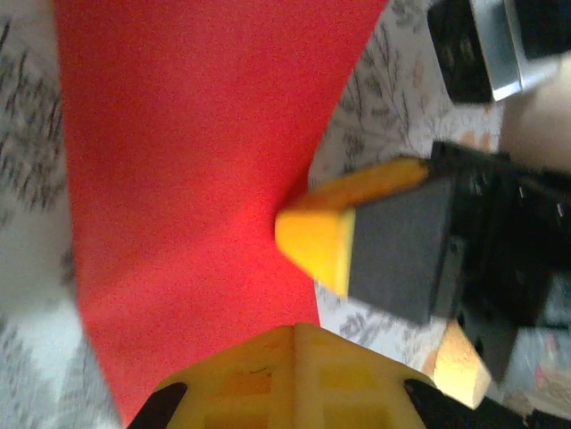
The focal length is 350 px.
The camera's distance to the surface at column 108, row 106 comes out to 9.4 cm.
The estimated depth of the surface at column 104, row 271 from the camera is 10.4 cm.
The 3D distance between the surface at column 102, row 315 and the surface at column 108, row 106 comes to 6.2 cm.
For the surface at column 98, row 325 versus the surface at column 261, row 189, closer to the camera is the surface at column 98, row 325.
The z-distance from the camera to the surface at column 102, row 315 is 10.6 cm.
